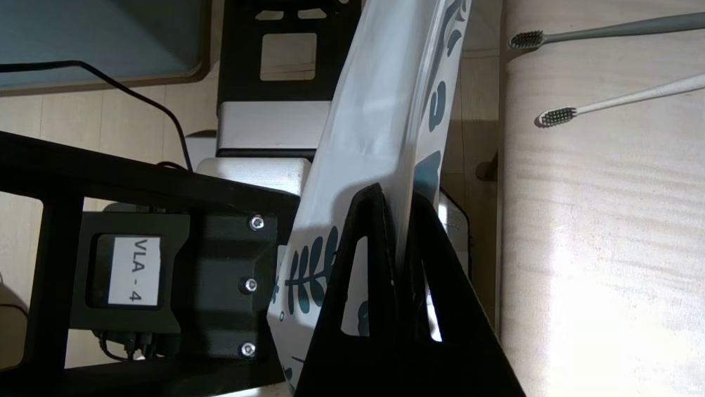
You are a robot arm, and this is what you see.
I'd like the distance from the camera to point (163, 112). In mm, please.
1428
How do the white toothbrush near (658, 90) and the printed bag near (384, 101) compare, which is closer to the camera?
printed bag
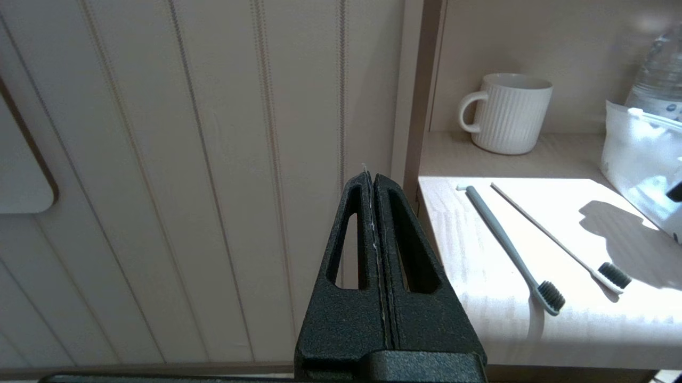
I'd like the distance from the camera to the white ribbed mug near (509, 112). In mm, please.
488
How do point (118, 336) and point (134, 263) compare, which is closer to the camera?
point (134, 263)
